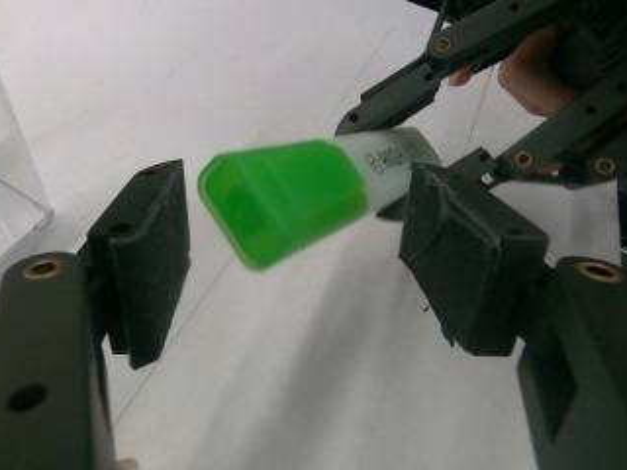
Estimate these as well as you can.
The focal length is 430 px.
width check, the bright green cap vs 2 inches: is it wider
no
